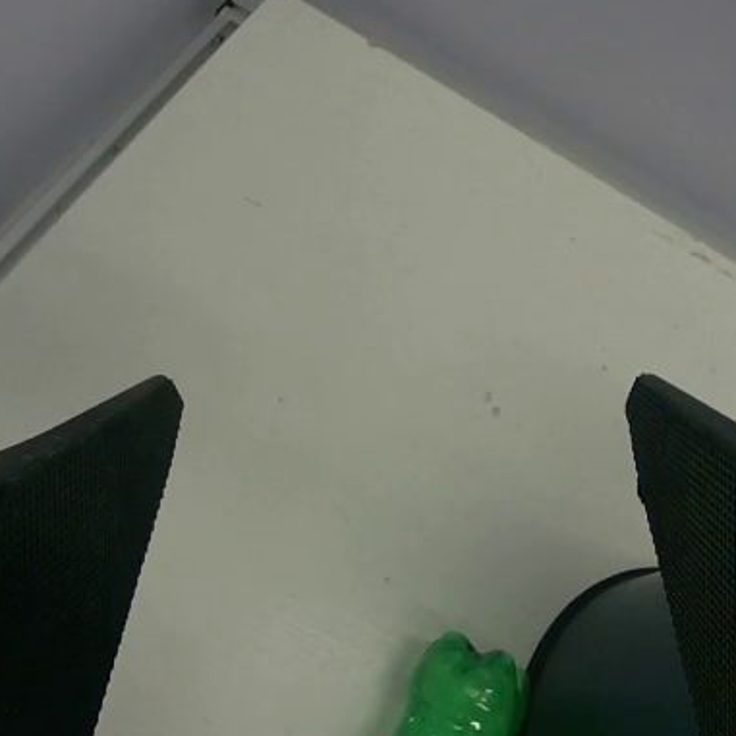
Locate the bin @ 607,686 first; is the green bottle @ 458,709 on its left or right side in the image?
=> left
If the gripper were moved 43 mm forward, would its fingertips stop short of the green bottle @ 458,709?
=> no
